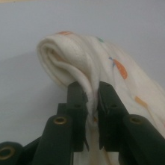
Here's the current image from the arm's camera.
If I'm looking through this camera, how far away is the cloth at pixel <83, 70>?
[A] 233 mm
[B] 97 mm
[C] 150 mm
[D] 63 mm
B
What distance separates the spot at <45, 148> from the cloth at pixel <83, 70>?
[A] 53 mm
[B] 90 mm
A
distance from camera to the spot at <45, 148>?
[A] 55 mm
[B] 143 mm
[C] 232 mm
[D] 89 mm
A
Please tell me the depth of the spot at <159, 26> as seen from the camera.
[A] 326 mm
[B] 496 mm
A
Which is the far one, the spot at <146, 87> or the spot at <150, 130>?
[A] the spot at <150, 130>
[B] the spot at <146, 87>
B
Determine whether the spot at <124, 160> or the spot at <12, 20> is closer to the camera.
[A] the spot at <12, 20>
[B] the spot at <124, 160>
B
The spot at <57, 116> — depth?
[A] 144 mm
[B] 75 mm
B
